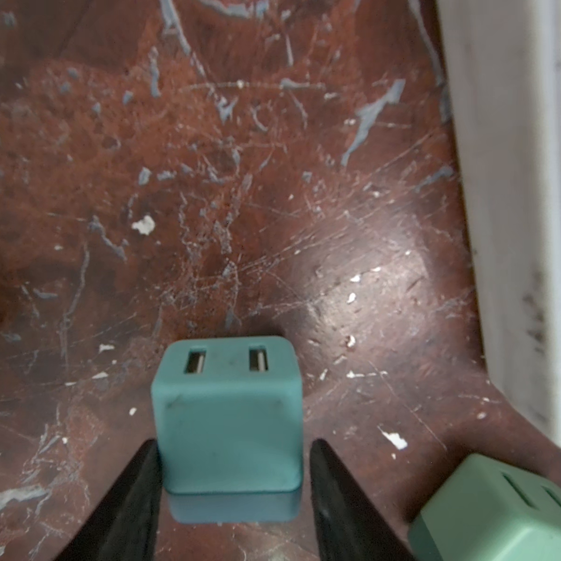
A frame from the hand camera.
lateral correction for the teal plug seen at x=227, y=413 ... 2mm to the left
